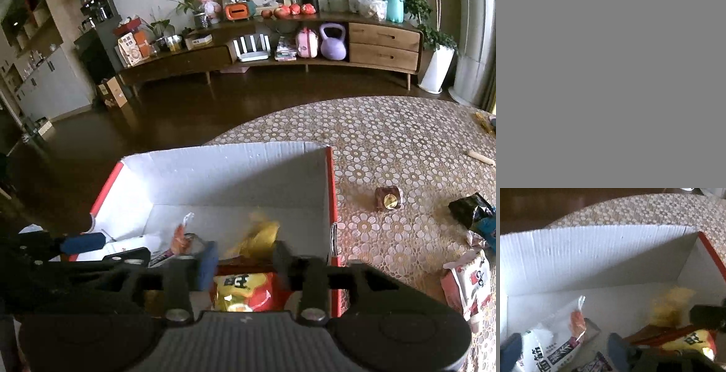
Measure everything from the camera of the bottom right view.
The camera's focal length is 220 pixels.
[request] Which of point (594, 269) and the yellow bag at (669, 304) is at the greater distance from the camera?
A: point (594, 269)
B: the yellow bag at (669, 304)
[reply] A
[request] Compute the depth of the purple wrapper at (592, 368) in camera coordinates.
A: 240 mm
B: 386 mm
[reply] A
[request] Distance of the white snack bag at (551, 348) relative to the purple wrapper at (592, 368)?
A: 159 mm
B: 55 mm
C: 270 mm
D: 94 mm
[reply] B
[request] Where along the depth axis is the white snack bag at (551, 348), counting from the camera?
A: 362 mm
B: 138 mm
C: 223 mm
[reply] C
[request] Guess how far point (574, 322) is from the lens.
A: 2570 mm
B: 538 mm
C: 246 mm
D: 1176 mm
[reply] C
